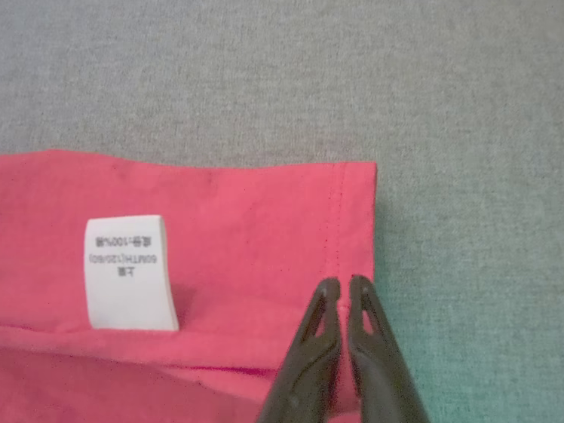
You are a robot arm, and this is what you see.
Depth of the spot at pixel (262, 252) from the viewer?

Approximately 0.133 m.

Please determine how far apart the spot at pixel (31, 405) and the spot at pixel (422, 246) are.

It comes to 0.161 m.

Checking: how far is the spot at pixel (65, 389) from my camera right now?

Estimated at 0.142 m.

